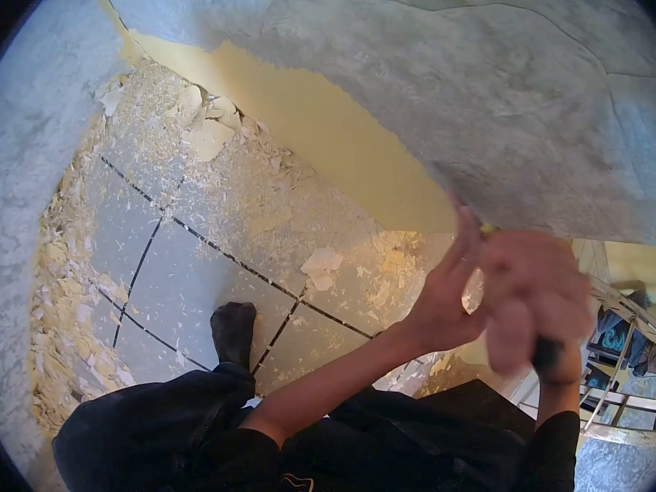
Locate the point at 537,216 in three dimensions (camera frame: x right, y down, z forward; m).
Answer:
(0.193, -0.029, 0.172)

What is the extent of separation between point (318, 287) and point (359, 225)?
163 mm

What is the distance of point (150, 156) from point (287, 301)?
463 mm

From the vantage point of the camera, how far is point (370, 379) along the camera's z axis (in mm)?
267

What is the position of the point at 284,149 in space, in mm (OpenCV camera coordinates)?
(-91, -200, 490)

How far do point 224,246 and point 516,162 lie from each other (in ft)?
1.672

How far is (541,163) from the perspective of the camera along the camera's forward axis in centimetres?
12.6

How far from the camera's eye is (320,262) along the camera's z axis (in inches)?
21.49

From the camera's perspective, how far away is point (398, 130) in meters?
0.220

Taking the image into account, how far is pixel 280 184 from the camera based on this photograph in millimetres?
512

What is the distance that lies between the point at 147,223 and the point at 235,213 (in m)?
0.213

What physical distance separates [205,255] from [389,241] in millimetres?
412

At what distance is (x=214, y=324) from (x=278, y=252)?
21.5cm

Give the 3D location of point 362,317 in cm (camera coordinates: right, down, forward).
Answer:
(8.1, 16.7, 57.6)

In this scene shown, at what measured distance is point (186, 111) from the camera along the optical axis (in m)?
0.435

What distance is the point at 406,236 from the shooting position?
0.584m

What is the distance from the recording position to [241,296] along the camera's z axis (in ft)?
1.695

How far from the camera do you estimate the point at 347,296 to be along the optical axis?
56.5cm
